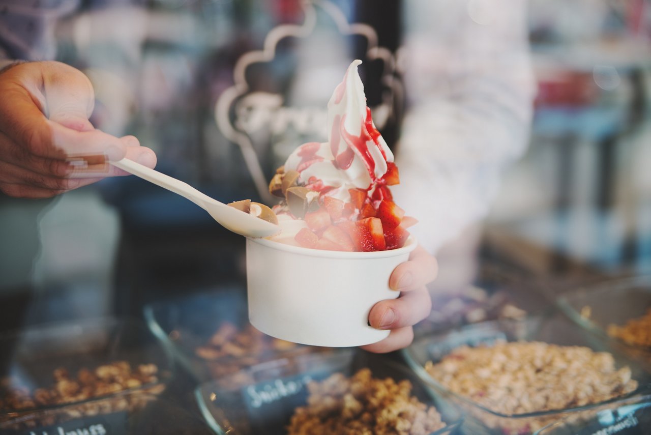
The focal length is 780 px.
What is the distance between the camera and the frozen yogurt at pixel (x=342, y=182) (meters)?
The frozen yogurt at pixel (x=342, y=182) is at a depth of 0.478 m.
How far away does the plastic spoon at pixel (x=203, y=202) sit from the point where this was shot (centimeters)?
Relative to the camera, the plastic spoon at pixel (x=203, y=202) sits at a depth of 46.4 cm.
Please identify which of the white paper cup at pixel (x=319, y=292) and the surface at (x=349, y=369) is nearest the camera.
From the camera's viewpoint, the closer of the white paper cup at pixel (x=319, y=292) and the surface at (x=349, y=369) is the white paper cup at pixel (x=319, y=292).
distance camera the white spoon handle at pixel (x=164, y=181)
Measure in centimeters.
In camera coordinates, the white spoon handle at pixel (x=164, y=181) has a depth of 45.4 cm.
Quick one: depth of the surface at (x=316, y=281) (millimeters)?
The distance from the camera to the surface at (x=316, y=281) is 449 mm.
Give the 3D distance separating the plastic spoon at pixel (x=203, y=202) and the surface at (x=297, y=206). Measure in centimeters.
The vector from the plastic spoon at pixel (x=203, y=202) to the surface at (x=297, y=206) has a length of 5.7 cm.
